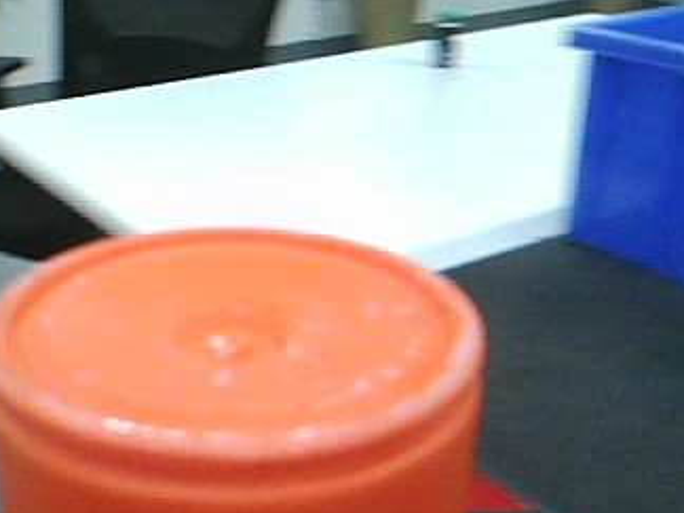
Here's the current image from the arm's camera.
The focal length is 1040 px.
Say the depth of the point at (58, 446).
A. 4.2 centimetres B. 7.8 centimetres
B

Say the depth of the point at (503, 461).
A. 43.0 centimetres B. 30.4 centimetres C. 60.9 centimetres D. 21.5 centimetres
C

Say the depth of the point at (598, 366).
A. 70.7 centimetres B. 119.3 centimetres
A

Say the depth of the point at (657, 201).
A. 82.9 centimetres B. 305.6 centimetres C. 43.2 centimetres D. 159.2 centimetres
A

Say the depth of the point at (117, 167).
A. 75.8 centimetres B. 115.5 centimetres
B

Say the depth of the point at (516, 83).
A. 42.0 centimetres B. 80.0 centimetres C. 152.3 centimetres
C

